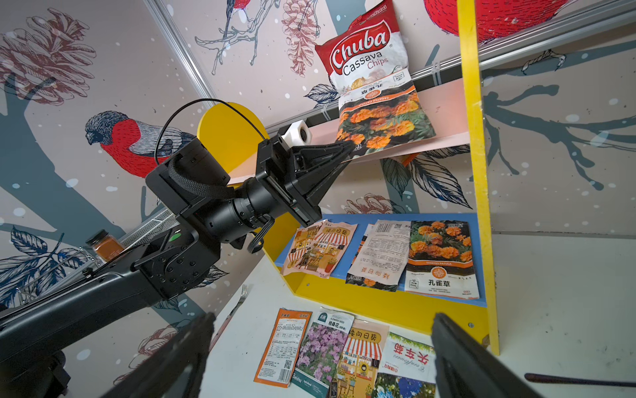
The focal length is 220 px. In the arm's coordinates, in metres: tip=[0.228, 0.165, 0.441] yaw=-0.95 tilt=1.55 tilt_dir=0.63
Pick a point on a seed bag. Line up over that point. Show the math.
Seed bag: pixel (385, 120)
Going straight down, the gripper lands: below the image
Gap right in the image ≈ 0.089 m
Gap up in the image ≈ 0.231 m
Image right, in the arm's axes = (cos(yaw), sin(yaw)) = (cos(-0.95), sin(-0.95)) = (0.582, -0.813)
Image up, in the arm's axes = (-sin(yaw), cos(yaw)) = (0.813, 0.582)
Move = gap right × image right + gap up × image up = 0.089 × (0.582, -0.813) + 0.231 × (0.813, 0.582) = (0.240, 0.062) m
Goal = tip + move = (0.228, 0.165) + (0.240, 0.062) = (0.468, 0.227) m
Distance to move = √(0.240² + 0.062²) = 0.248 m
Lined up before the move (within 0.02 m)? 0.248 ≥ 0.02, so no
